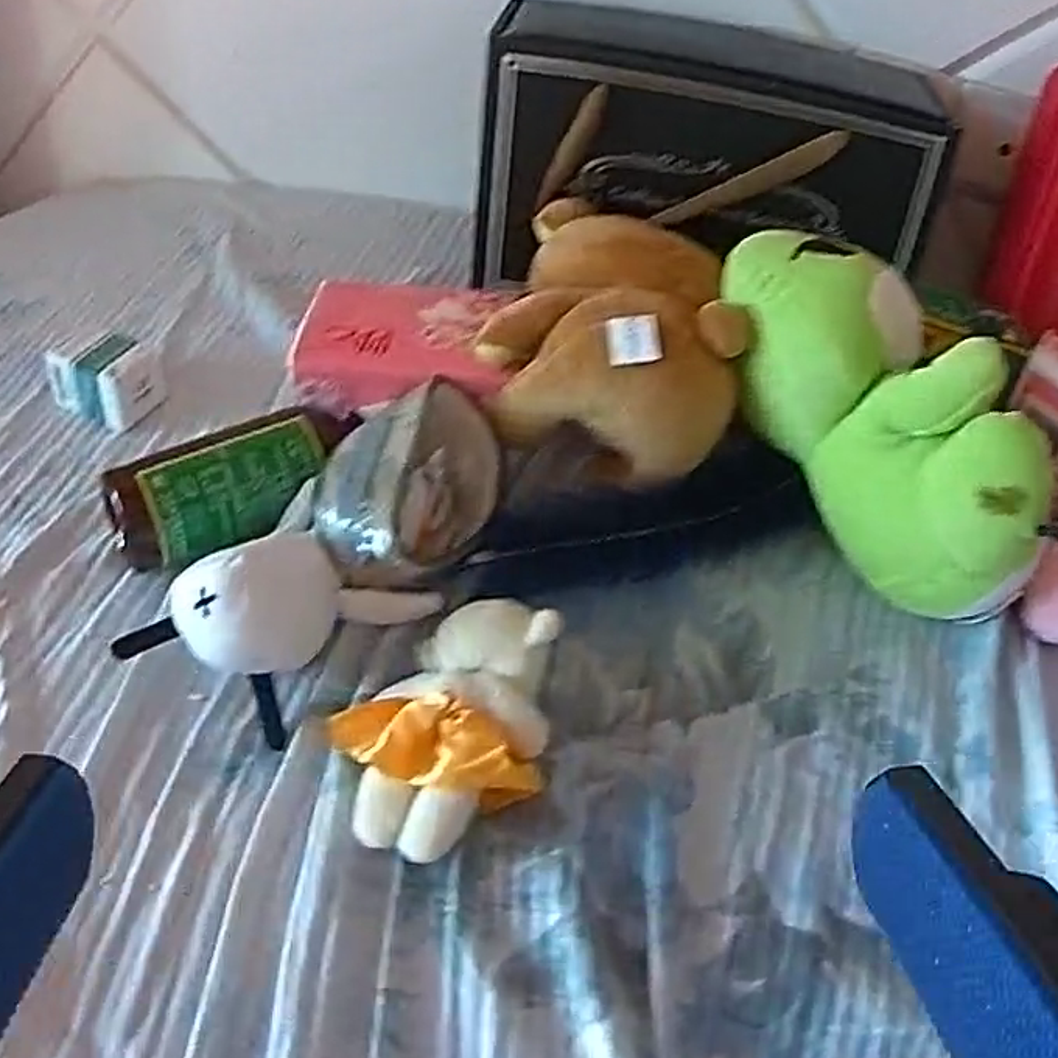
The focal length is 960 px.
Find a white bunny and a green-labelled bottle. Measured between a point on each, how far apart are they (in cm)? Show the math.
White bunny: pixel (248, 606), depth ≈ 34.5 cm
Green-labelled bottle: pixel (218, 478), depth ≈ 40.4 cm
Difference across the image ≈ 5.5 cm
Depth difference = 40.4 − 34.5 = 5.9 cm
Straight-line distance = √(difference across the image² + depth difference²) = √(5.5² + 5.9²) = 8.1 cm
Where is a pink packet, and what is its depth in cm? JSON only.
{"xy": [374, 339], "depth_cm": 46.7}
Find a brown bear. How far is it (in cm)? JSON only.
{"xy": [623, 364], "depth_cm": 38.4}
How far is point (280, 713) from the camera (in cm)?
36.8
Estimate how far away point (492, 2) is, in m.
0.574
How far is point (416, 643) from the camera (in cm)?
39.5
